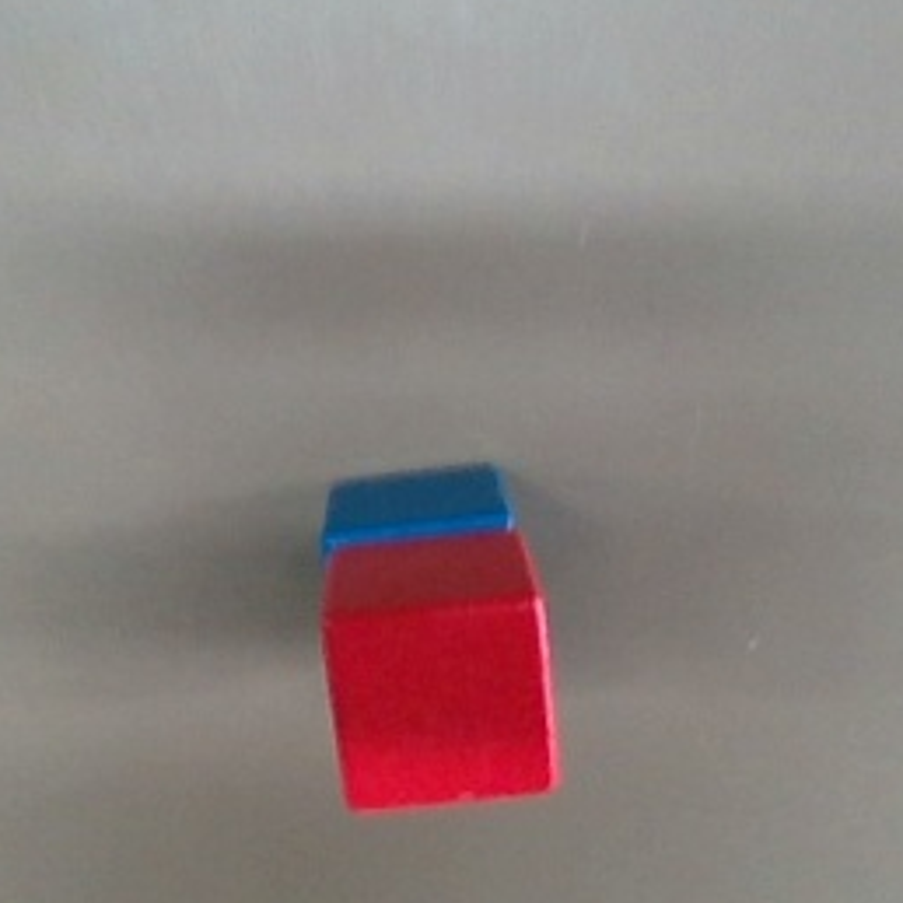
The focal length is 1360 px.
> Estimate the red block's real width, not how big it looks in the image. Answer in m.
Around 0.047 meters across.
